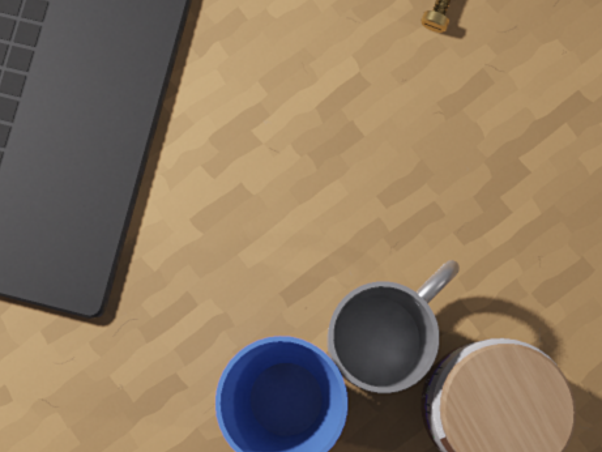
Depth reading at the cup located at [281, 403]?
69.1 cm
Depth reading at the jar located at [499, 409]?
59.8 cm
Depth reading at the mug located at [387, 332]?
69.7 cm
Depth reading at the surface at [436, 425]?
61.6 cm
Depth reading at the surface at [110, 200]?
70.5 cm
Depth reading at the surface at [51, 135]?
71.3 cm
Under 30 cm from the camera, the surface at [18, 244]? Return a boolean.
false
How far is the surface at [362, 256] from where the picture was taken?
70.9 cm
